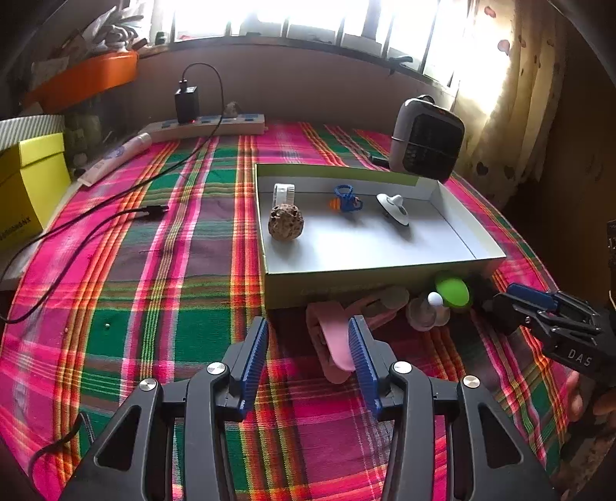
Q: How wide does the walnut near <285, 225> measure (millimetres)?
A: I'd put it at 27 mm.
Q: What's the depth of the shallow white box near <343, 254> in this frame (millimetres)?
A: 198 mm.
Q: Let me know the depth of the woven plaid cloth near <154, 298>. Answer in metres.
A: I'd estimate 0.143 m.
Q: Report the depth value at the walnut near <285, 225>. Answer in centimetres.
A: About 18.1 cm.
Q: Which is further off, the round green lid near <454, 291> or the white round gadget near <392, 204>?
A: Probably the white round gadget.
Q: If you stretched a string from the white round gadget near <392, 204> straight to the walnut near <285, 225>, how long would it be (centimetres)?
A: My estimate is 11.9 cm.
